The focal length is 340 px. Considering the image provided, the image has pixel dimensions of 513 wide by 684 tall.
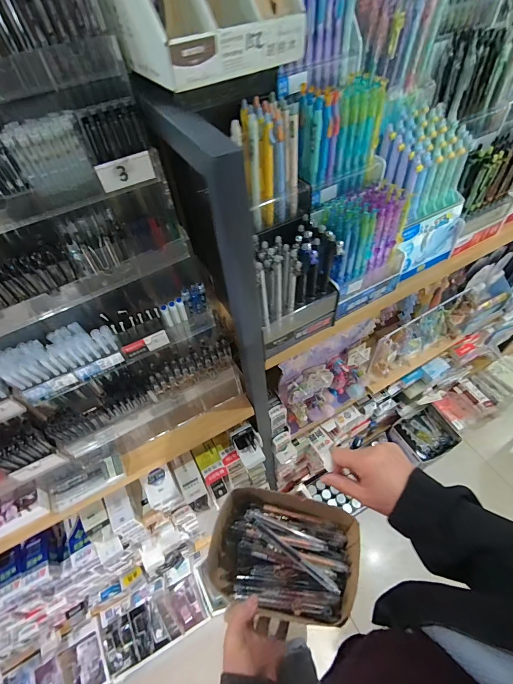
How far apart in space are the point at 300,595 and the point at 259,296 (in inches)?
15.37

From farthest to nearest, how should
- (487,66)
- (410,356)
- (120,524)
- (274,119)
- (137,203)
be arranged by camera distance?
(410,356)
(120,524)
(487,66)
(137,203)
(274,119)

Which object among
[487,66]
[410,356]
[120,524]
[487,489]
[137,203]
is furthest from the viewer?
[487,489]

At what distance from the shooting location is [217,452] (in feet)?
2.287

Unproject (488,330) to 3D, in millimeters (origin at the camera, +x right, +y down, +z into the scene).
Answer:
(796, -41, 1152)

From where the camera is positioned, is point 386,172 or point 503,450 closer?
point 386,172

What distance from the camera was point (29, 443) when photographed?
462 mm

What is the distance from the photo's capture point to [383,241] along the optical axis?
511mm

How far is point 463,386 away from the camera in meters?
1.477

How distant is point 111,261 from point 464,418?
1.546 metres

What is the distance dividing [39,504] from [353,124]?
721 mm

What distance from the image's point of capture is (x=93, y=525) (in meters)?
0.630

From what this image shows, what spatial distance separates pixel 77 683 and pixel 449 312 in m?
1.505

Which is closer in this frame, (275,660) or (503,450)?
(275,660)

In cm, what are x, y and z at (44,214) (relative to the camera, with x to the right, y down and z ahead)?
(-25.0, -15.0, 39.7)

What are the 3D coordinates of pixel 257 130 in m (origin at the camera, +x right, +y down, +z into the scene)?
(0.001, -0.242, 0.385)

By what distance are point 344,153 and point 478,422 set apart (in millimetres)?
1428

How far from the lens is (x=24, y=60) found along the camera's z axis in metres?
0.332

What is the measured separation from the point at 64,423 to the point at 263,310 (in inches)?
12.96

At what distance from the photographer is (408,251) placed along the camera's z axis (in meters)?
0.578

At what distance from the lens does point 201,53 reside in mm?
309

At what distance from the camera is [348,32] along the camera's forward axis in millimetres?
446

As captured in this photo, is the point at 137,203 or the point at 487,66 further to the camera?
the point at 487,66
